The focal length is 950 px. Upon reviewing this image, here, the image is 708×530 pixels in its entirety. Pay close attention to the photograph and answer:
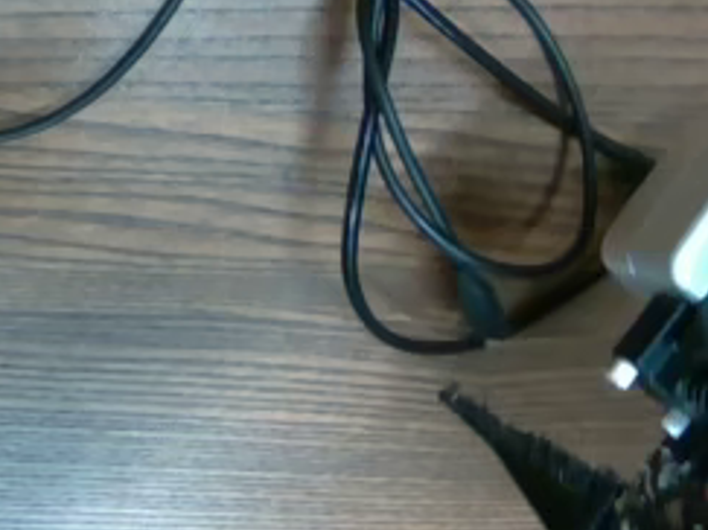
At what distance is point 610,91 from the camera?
34.9cm

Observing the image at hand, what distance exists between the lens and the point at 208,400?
1.102 feet

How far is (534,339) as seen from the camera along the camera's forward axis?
0.365 m

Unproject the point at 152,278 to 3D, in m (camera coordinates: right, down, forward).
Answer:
(-0.069, 0.005, 0.319)

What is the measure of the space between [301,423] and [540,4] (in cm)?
16.8

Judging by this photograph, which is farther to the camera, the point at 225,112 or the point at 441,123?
the point at 441,123

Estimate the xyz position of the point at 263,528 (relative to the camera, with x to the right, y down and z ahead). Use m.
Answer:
(-0.034, 0.096, 0.355)

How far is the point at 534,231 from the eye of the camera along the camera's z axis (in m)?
0.355

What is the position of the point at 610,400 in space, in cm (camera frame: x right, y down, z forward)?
(9.3, 5.0, 38.0)

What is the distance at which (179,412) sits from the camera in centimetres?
33.4

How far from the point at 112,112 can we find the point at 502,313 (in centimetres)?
15.6

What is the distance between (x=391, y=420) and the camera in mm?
358

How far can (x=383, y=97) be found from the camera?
0.311m

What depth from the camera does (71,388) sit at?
0.321 m

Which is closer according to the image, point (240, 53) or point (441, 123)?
point (240, 53)

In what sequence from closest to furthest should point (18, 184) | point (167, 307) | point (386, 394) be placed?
point (18, 184) < point (167, 307) < point (386, 394)

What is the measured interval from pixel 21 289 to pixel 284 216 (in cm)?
9.3

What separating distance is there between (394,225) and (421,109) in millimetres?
41

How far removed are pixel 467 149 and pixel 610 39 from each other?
63mm

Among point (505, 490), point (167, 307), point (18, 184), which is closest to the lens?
point (18, 184)

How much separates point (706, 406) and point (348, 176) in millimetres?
135

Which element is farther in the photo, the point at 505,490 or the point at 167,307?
the point at 505,490

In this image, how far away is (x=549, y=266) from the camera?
1.156 feet
